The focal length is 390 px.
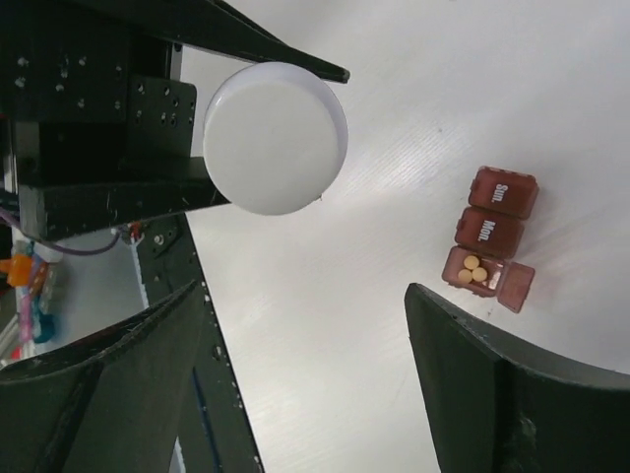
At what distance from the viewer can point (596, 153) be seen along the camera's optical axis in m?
0.25

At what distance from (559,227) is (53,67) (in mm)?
286

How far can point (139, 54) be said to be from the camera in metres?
0.17

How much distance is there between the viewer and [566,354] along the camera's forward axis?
0.807 feet

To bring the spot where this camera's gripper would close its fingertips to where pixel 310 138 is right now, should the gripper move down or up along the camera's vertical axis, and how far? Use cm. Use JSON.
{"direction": "up", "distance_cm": 4.9}

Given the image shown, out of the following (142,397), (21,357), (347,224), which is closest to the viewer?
(142,397)

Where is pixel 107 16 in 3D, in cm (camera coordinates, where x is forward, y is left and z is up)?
(12.5, 6.8, 7.3)

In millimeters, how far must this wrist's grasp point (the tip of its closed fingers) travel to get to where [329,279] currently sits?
216

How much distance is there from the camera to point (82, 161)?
0.514 feet

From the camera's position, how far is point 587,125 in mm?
253

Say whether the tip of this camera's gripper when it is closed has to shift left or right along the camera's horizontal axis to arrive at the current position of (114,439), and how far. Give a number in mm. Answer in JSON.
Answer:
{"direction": "left", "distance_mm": 38}

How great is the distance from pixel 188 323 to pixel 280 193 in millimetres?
54

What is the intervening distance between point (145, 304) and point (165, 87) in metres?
0.43

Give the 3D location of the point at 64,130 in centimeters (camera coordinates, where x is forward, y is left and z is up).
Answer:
(14.7, 9.6, 4.2)

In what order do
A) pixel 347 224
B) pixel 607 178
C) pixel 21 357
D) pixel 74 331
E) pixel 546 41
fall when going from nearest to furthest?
pixel 607 178 < pixel 546 41 < pixel 347 224 < pixel 74 331 < pixel 21 357

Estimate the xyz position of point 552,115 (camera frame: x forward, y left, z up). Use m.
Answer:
(0.266, -0.166, 0.086)

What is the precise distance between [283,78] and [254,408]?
0.37m

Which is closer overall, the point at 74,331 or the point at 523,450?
the point at 523,450

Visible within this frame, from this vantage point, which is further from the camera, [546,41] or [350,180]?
[350,180]

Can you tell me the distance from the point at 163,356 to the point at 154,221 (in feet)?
1.56

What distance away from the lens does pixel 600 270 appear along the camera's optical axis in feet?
0.79

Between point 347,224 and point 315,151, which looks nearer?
point 315,151

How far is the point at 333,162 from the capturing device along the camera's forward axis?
0.364ft

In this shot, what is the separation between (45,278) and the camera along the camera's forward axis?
27.79 inches

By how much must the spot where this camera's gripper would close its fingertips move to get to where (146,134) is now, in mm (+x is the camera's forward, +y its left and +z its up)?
(27, 74, 68)

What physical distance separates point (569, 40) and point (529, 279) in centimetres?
17.7

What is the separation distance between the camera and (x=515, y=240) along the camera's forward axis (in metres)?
0.25
